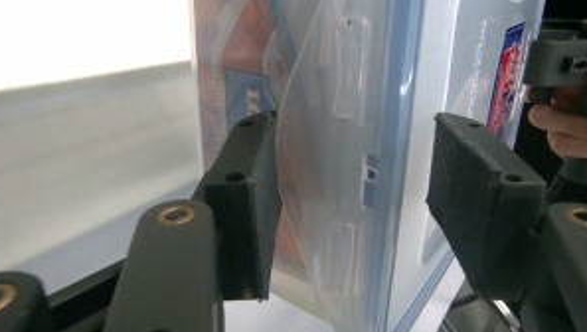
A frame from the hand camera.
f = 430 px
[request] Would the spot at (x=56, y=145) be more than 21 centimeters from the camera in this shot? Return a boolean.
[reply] true
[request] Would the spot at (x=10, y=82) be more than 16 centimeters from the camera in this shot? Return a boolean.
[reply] true
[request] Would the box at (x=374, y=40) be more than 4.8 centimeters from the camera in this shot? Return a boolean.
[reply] true
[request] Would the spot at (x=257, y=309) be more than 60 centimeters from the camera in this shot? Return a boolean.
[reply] false
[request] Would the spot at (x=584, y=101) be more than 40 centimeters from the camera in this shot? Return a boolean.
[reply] false
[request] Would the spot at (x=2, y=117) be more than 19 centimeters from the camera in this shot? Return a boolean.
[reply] true
